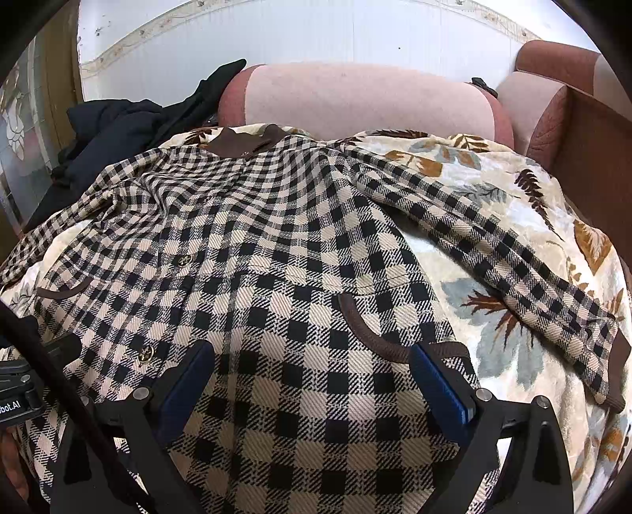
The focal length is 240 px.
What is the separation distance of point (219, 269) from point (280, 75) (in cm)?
54.1

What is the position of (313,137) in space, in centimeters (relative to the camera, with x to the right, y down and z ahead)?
(0.0, -30.7, 50.0)

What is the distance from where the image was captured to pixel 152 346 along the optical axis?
0.445ft

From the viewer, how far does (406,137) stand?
0.45 meters

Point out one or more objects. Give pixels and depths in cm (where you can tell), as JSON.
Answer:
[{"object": "black cable", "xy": [59, 380]}, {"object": "white wall", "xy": [316, 35]}, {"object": "pink sofa", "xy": [367, 102], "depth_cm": 44.6}]

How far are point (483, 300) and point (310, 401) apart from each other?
6.55 inches

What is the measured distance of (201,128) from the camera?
45.6 centimetres

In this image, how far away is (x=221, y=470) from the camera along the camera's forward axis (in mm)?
84

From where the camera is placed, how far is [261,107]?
1.546 feet

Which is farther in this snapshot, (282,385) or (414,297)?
(414,297)

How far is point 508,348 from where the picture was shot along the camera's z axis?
0.14 metres

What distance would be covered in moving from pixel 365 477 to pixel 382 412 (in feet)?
0.12

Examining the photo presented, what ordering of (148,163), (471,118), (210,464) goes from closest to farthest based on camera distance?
1. (210,464)
2. (148,163)
3. (471,118)

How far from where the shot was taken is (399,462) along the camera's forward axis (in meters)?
0.08

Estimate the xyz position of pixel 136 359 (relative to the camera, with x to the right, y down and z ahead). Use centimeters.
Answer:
(-12.3, 6.1, 12.7)

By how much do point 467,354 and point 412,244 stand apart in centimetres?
12.8

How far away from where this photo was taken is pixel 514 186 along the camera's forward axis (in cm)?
33.4

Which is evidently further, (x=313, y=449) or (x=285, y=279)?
(x=285, y=279)
